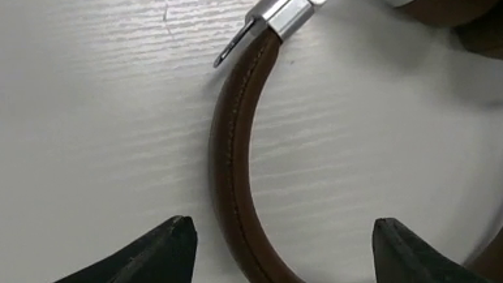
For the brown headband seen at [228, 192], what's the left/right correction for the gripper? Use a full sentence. The arm's lateral step to align the jaws with the brown headband seen at [228, 192] is 2.0 centimeters left.
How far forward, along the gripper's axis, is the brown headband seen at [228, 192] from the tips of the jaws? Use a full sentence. Projected onto the approach axis, the distance from the fingertips to the brown headband seen at [228, 192] comes to 2.7 centimeters.
